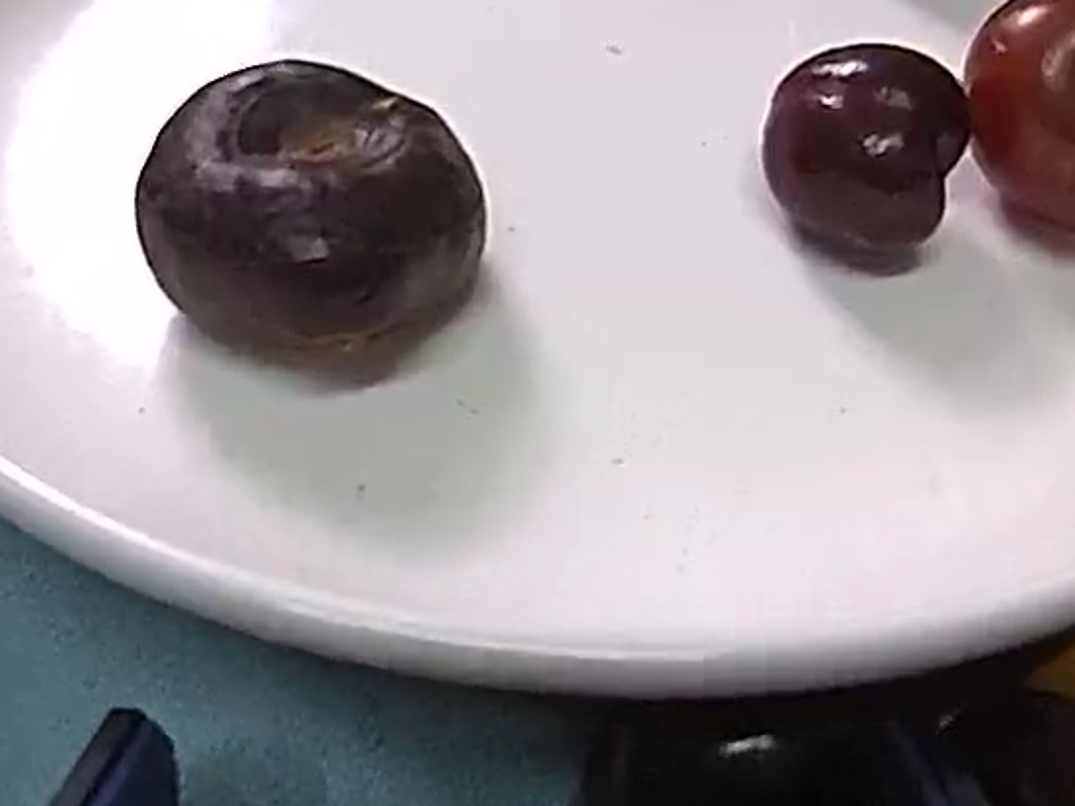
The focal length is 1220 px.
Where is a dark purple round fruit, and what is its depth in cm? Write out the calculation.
Pixel: (870, 131)
Edge pixels: (767, 115), (948, 174)
Apparent span = sqrt((948 - 767)**2 + (174 - 115)**2) = 190 px
True span ~ 2.7 cm
Depth = focal length * true span / apparent span = 1220 * 2.7 / 190 = 17.3 cm
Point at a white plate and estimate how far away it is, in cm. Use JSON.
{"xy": [684, 451], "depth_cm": 15.5}
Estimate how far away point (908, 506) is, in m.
0.149
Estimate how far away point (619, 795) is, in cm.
12.3
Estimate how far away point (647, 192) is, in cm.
18.6
